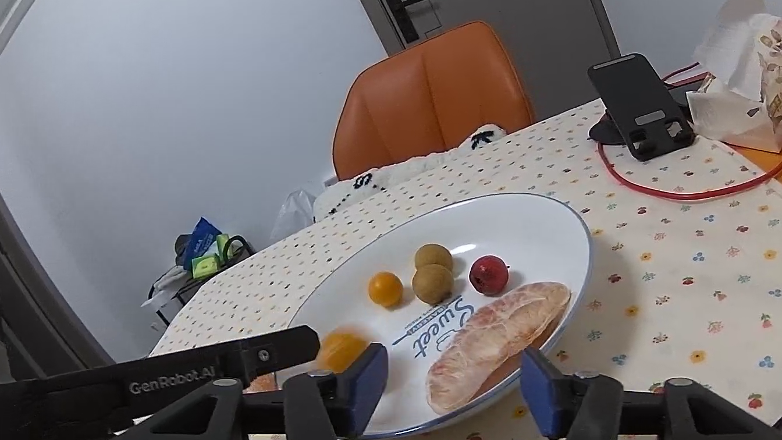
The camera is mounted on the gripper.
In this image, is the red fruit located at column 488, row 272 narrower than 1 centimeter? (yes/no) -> no
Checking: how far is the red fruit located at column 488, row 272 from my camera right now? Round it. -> 27 centimeters
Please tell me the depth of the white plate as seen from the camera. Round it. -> 27 centimeters
